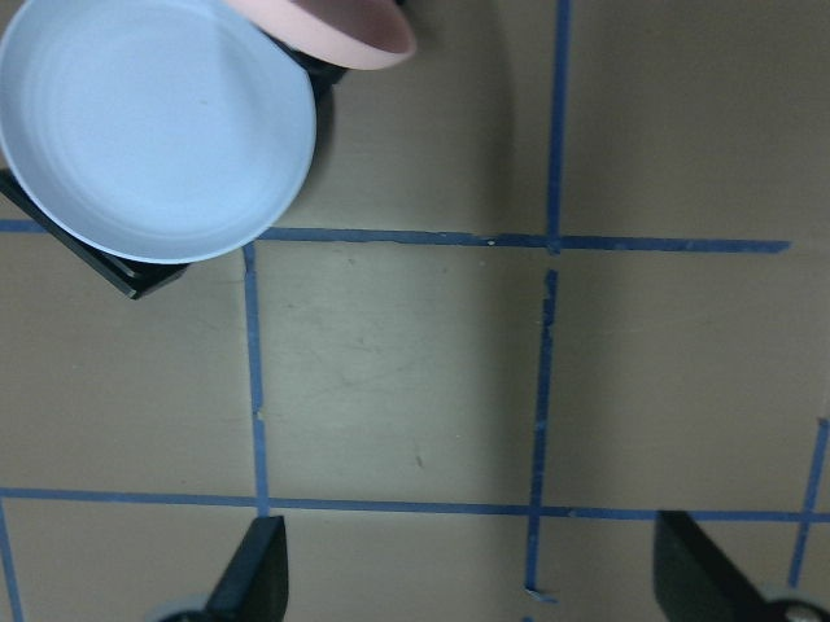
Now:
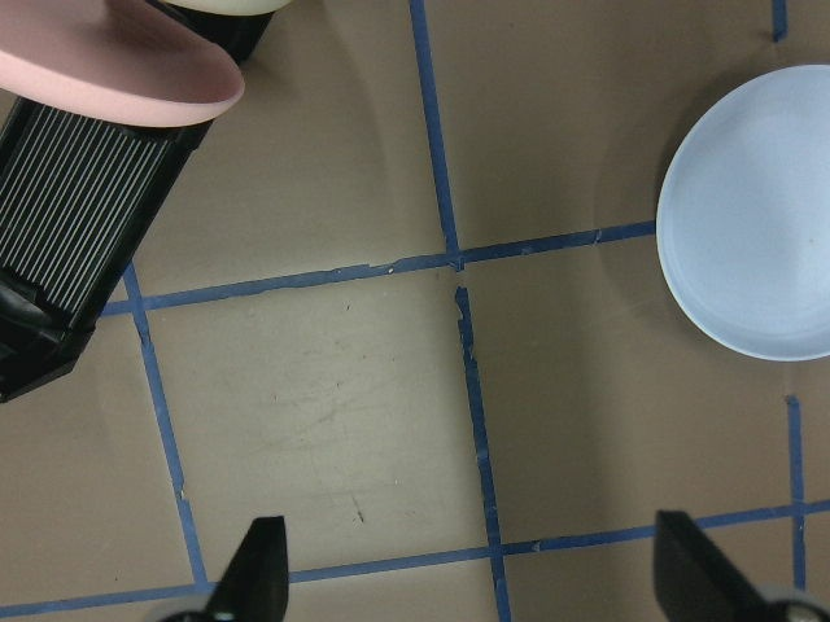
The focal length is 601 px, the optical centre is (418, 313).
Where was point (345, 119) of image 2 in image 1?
[479, 94]
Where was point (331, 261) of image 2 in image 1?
[438, 224]
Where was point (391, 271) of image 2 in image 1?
[491, 243]
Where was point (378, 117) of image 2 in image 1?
[509, 97]
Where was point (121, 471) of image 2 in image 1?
[205, 385]
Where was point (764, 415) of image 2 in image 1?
[798, 430]
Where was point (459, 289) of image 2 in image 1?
[551, 272]
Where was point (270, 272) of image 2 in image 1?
[379, 226]
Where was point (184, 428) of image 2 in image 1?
[272, 355]
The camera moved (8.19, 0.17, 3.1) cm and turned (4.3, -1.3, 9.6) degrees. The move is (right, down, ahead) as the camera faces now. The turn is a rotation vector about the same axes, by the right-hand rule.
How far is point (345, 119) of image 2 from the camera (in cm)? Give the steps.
In image 1: (479, 94)
Lens distortion: small
With the camera's turn undone = (479, 94) rotated by (-4.3, 1.3, -9.6) degrees = (458, 135)
Disparity in x = 458 - 345 = 113 px
Pixels from centre = 458 - 418 = 40 px
Depth = (focal length * move right - pixels from centre * move ahead) / disparity = (601 * 8.19 - 40 * 3.1) / 113 = (4922.19 - 124) / 113 = 4798.19 / 113 = 42.5 cm
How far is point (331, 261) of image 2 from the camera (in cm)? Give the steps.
In image 1: (438, 224)
Lens distortion: small
With the camera's turn undone = (438, 224) rotated by (-4.3, 1.3, -9.6) degrees = (440, 266)
Disparity in x = 440 - 331 = 109 px
Pixels from centre = 440 - 418 = 22 px
Depth = (focal length * move right - pixels from centre * move ahead) / disparity = (601 * 8.19 - 22 * 3.1) / 109 = (4922.19 - 68.2) / 109 = 4853.99 / 109 = 44.5 cm
